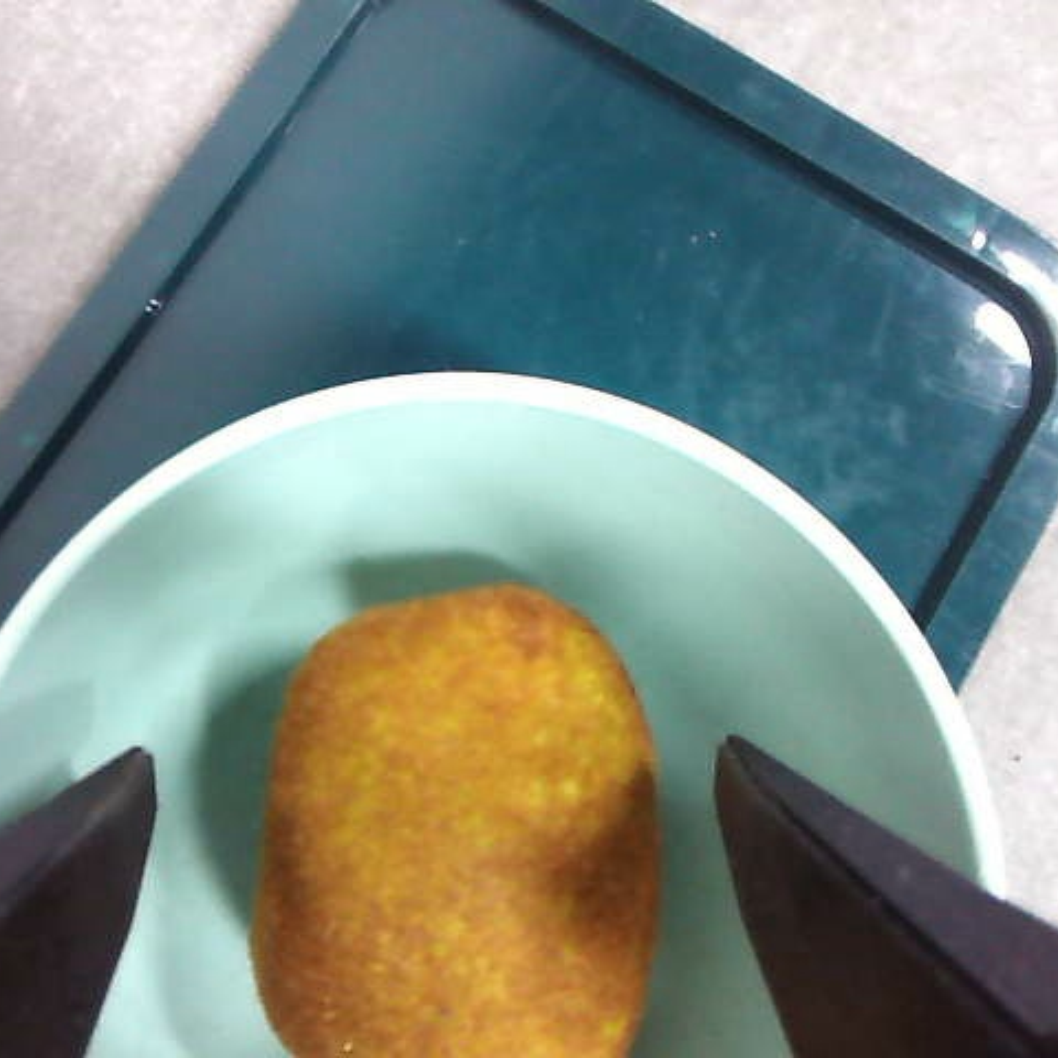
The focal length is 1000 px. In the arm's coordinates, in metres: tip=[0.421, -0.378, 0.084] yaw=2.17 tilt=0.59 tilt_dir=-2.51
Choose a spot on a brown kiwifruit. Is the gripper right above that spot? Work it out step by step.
Brown kiwifruit: at (459, 825)
Where the gripper would land: (448, 770)
Offset right in the picture ≈ 0.002 m
Offset up in the picture ≈ -0.006 m
Picture right, in the arm's axes = (cos(yaw), sin(yaw)) = (cos(2.17), sin(2.17)) = (-0.564, 0.826)
Picture up, in the arm's axes = (-sin(yaw), cos(yaw)) = (-0.826, -0.564)
Move = offset right × picture right + offset up × picture up = 0.002 × (-0.564, 0.826) + (-0.006) × (-0.826, -0.564) = (0.004, 0.005) m
New position = tip + move = (0.421, -0.378) + (0.004, 0.005) = (0.425, -0.373) m
Length of the move = √(0.004² + 0.005²) = 0.006 m
Lined up (within 0.02 m)? 0.006 < 0.02, so yes
